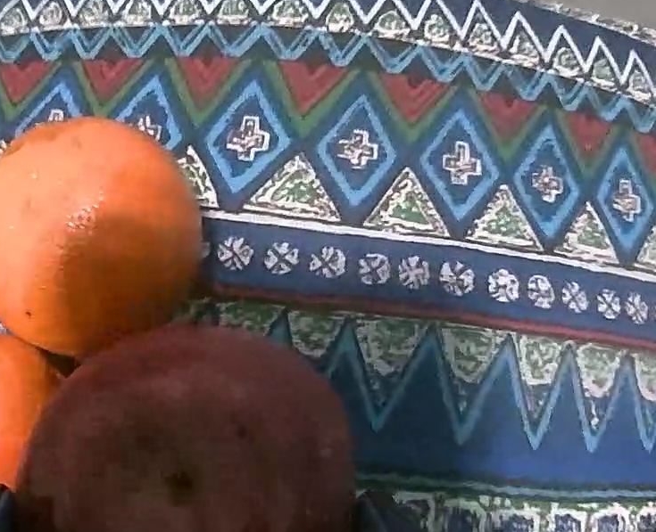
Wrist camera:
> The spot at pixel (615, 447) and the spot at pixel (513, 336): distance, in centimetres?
Approx. 5.2 cm.
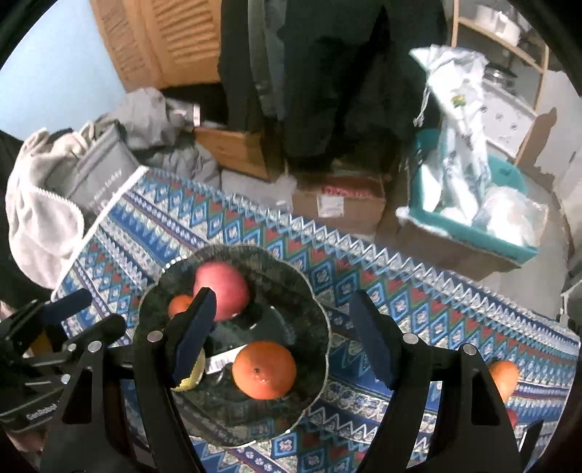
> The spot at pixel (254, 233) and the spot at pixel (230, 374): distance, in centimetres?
Approx. 19.3 cm.
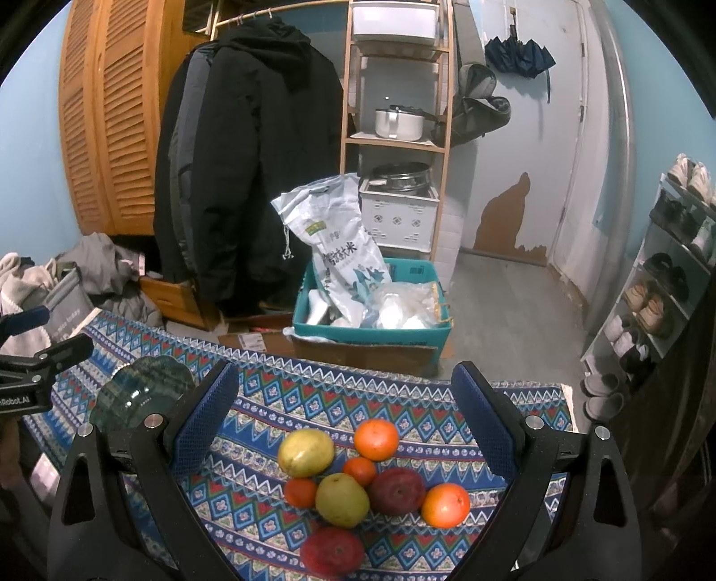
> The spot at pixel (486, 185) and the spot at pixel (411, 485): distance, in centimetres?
Approx. 154.6 cm.
